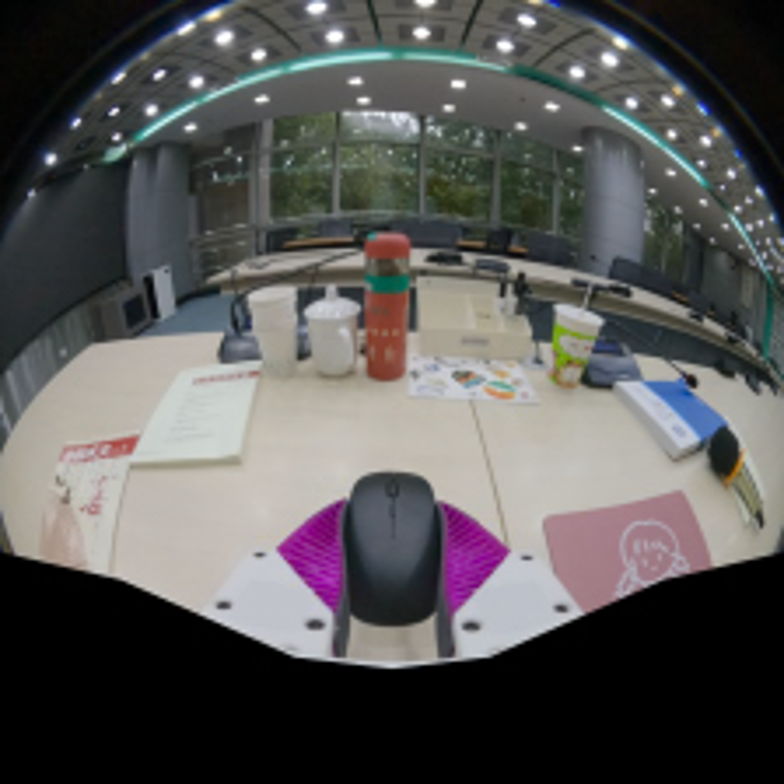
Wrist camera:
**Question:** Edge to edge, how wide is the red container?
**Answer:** 6.2 cm

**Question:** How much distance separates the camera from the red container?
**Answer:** 39.8 cm

